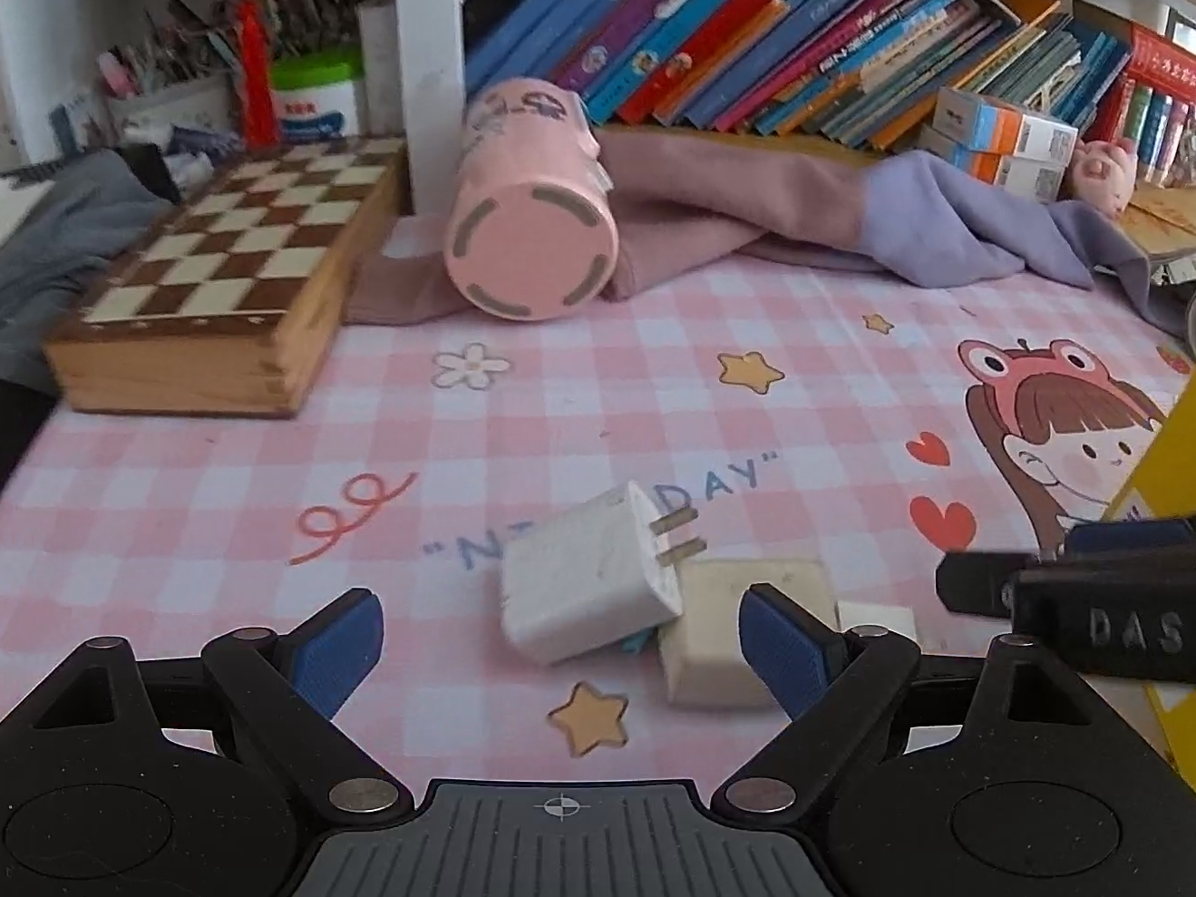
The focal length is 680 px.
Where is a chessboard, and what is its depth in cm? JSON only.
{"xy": [237, 280], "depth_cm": 30.6}
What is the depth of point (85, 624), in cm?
21.3
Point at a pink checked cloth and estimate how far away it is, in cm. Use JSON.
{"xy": [608, 389], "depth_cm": 32.4}
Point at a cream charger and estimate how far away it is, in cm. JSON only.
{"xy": [713, 648], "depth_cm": 19.3}
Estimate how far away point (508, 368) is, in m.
0.33
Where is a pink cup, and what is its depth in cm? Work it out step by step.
Location: (531, 235)
Edges: (457, 186), (614, 218)
Apparent size = sqrt((614 - 457)^2 + (218 - 186)^2) = 160 px
True size: about 7.8 cm
Distance = focal length * true size / apparent size = 680 * 7.8 / 160 = 33.1 cm
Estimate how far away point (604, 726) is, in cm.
20.1
